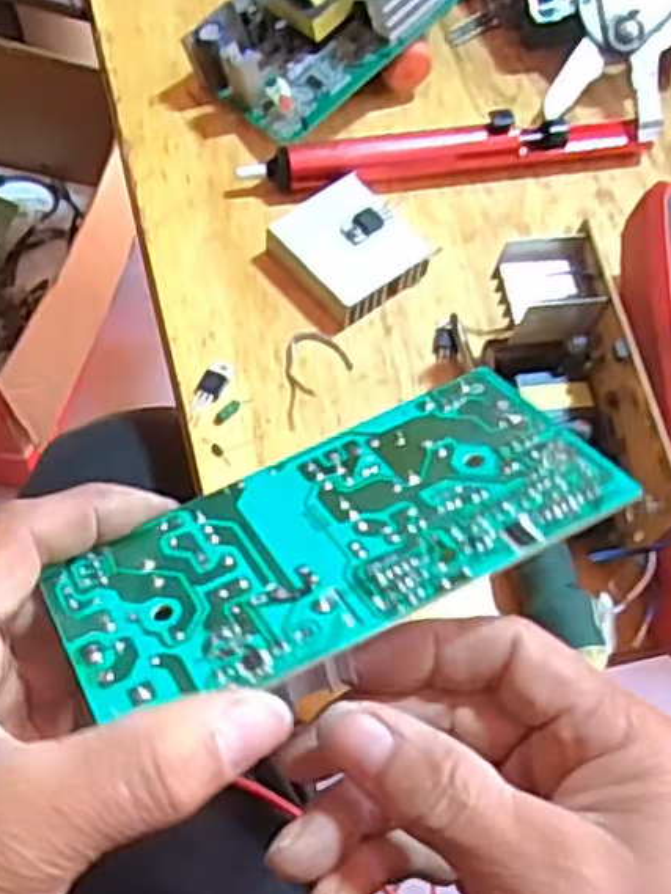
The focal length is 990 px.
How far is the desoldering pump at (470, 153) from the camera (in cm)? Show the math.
Edge pixels: (238, 174), (636, 126)
Physical size ≈ 17.8 cm
Apparent size = √((636 − 238)² + (174 − 126)²) = 401 px
Depth = focal length × physical size ÷ apparent size = 990 × 17.8 ÷ 401 = 43.9 cm
